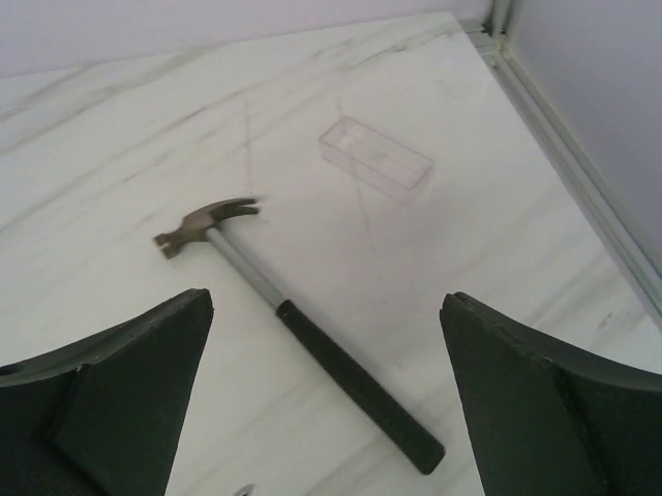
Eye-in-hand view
the spot at pixel <93, 393> depth (from camera) (centimetres) ... 7.6
the spot at pixel <628, 32> z-depth (centimetres) ... 33.9
farther one between the spot at pixel <261, 299> and the spot at pixel <347, 138> ... spot at pixel <347, 138>
